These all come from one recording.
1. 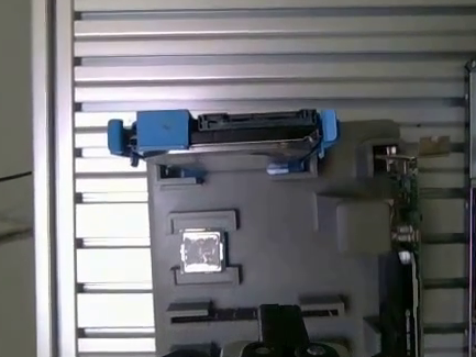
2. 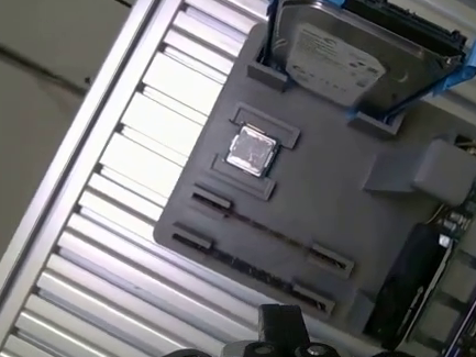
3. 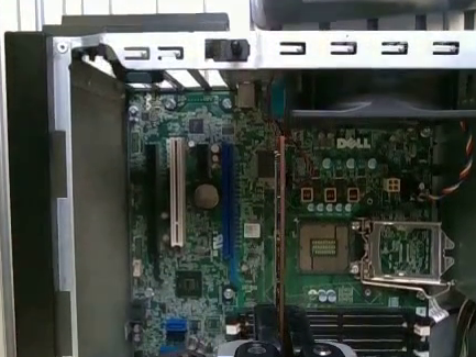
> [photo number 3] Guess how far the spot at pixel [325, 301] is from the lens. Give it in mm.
About 352 mm.
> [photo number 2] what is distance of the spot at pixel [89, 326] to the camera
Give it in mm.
About 375 mm.
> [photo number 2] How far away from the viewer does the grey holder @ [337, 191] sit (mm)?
About 363 mm.
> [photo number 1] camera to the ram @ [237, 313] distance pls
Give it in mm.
About 363 mm.
